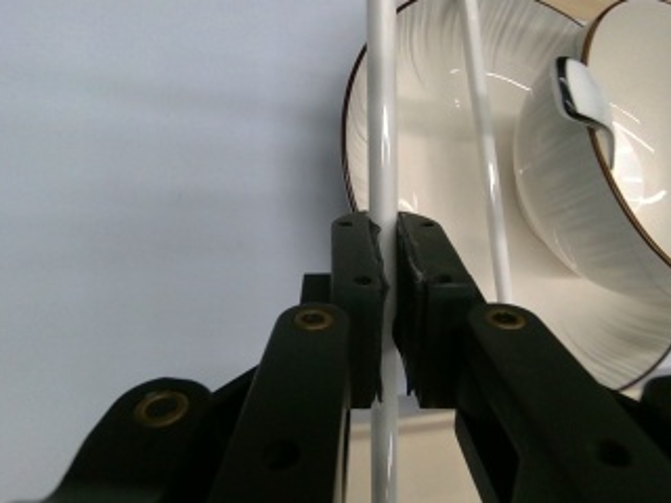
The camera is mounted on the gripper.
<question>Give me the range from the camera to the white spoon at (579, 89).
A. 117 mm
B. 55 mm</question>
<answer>A</answer>
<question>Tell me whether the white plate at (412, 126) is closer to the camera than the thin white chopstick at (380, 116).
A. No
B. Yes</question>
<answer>A</answer>
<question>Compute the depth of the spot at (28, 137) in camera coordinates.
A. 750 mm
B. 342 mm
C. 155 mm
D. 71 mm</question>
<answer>C</answer>
